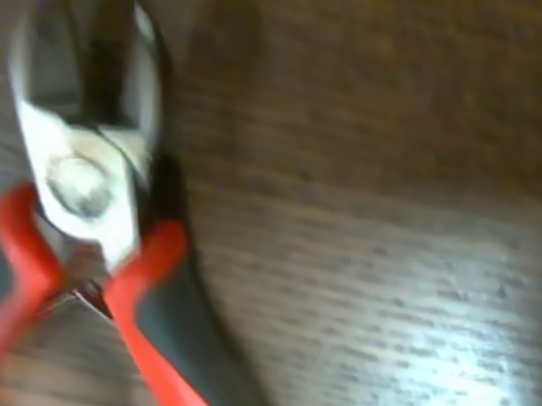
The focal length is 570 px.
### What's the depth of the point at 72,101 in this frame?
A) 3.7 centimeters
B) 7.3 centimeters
B) 7.3 centimeters

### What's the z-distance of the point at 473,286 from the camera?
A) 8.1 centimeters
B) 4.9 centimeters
A) 8.1 centimeters

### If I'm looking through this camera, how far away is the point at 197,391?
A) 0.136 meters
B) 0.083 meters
B) 0.083 meters

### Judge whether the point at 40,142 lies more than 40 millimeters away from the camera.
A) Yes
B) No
A) Yes

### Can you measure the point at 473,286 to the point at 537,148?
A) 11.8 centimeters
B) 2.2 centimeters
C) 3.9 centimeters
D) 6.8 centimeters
B) 2.2 centimeters

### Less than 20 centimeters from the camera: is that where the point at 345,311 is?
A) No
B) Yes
B) Yes

